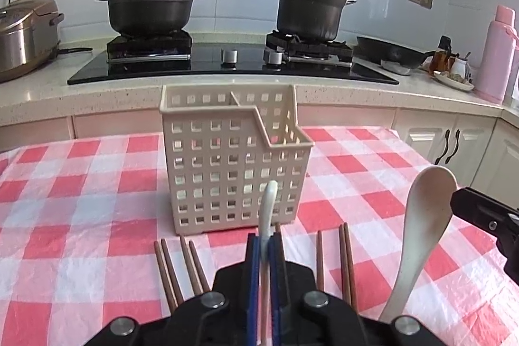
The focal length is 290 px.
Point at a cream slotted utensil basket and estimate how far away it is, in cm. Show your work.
Location: (230, 140)
Edge pixels: (166, 161), (312, 144)
Apparent span = √((312 − 166)² + (161 − 144)²) = 147 px
Actual span ≈ 14.1 cm
Depth = focal length × actual span ÷ apparent span = 290 × 14.1 ÷ 147 = 27.8 cm
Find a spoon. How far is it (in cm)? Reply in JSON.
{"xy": [428, 204], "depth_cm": 17.3}
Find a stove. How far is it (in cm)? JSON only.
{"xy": [172, 54], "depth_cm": 64.5}
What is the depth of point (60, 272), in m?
0.235
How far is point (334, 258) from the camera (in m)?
0.303
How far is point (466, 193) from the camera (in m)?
0.150
